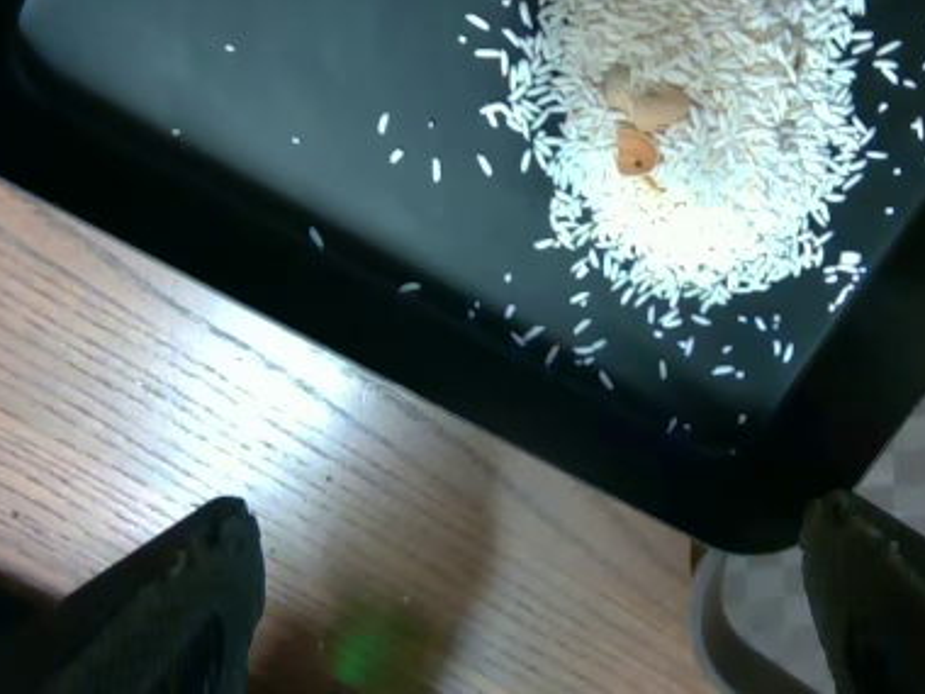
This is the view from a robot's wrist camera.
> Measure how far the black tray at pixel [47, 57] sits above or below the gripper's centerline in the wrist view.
Up 1.1 inches
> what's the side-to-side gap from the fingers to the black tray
Left 5.2 inches
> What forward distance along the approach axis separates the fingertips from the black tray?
5.7 inches
